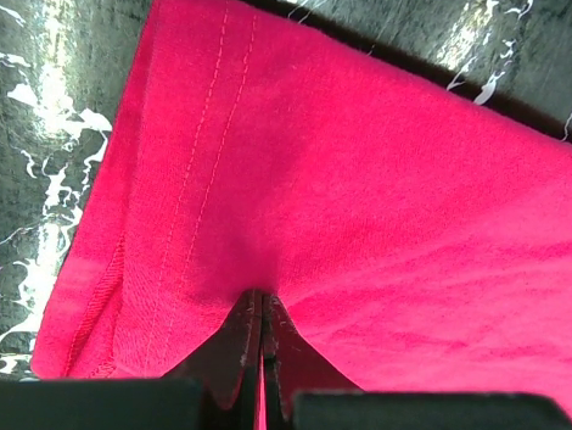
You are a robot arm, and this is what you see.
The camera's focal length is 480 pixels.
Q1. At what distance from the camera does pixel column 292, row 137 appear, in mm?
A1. I'd estimate 133 mm.

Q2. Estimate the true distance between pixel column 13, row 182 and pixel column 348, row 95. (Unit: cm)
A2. Close to 9.8 cm.

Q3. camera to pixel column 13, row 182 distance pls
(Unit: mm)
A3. 135 mm, roughly.

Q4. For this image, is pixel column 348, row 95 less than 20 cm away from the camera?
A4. Yep

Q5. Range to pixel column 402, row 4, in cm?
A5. It's roughly 11.8 cm from the lens.

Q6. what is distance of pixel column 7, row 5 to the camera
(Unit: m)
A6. Around 0.104 m.

